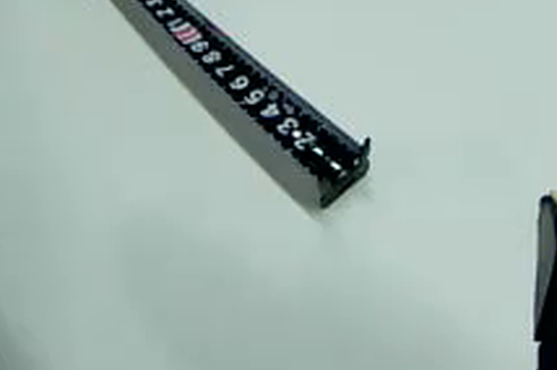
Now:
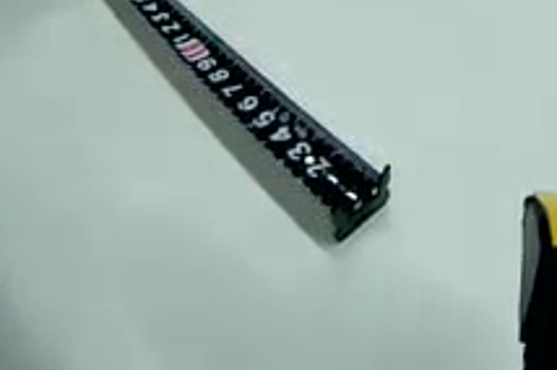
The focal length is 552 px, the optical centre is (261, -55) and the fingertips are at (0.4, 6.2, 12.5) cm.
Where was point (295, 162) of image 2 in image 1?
[284, 136]
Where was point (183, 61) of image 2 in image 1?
[178, 44]
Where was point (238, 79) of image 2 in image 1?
[229, 60]
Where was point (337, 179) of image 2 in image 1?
[322, 151]
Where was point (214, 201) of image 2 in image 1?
[210, 176]
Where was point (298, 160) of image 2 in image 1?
[286, 134]
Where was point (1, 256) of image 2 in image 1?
out of view
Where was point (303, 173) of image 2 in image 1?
[291, 146]
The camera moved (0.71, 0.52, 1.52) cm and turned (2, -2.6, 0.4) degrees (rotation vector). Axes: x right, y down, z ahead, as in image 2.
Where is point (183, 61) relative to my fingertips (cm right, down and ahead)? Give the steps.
Same point in image 1: (178, 44)
Lens distortion: small
Corrected for the turn = (178, 44) rotated by (-2, 2.6, -0.4) degrees = (204, 64)
Parallax in x = 204 - 183 = 21 px
Pixels from centre = 204 - 261 = -57 px
Depth = (focal length * move right - pixels from centre * move ahead) / parallax = (552 * 0.71 - (-57) * 1.52) / 21 = (391.92 - (-86.64)) / 21 = 478.56 / 21 = 22.8 cm
Right of the camera = (x - centre x) * depth / focal length = (183 - 261) * 22.8 / 552 = -3.2 cm
Down from the camera = (y - centre y) * depth / focal length = (61 - (-55)) * 22.8 / 552 = 4.8 cm
Offset = (right, down, depth) - fingertips = (-3.2, 4.8, 22.8) - (0.4, 6.2, 12.5) = (-3.6, -1.4, 10.3) cm
Between the fingers? no
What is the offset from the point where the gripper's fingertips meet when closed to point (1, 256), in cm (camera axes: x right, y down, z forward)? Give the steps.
Same point in image 1: out of view, so can't triangulate
Depth ~ 16.9 cm
Right of the camera ~ -9.9 cm
Down from the camera ~ 11.8 cm
Offset = (right, down, depth) - fingertips = (-9.9, 11.8, 16.9) - (0.4, 6.2, 12.5) = (-10.3, 5.6, 4.4) cm
Between the fingers? no
